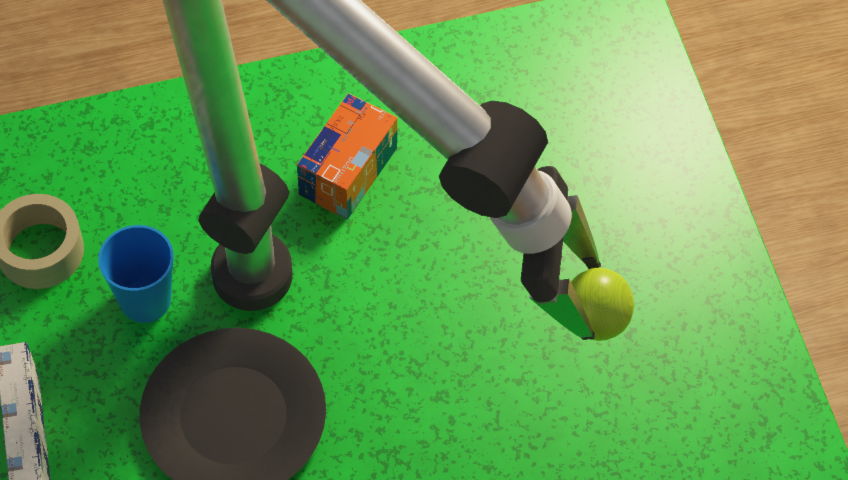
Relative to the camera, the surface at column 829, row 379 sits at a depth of 10.1 feet.
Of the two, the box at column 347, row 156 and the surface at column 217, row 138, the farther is the box at column 347, row 156.
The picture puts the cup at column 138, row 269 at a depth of 7.7 feet.
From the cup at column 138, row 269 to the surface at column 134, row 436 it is 0.7 feet.
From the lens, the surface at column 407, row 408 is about 7.5 feet away.
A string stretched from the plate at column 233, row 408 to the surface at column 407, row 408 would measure 0.7 feet.
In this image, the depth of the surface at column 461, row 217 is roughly 7.9 feet.
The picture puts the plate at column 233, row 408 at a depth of 7.5 feet.
